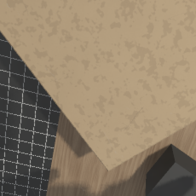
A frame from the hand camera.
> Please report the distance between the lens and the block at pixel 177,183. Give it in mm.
144
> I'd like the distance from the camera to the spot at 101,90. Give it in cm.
12.1
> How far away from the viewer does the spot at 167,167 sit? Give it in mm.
149
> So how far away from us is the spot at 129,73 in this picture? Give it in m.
0.117
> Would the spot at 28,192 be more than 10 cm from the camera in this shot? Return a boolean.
true
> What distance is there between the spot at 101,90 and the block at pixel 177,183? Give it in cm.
8.3
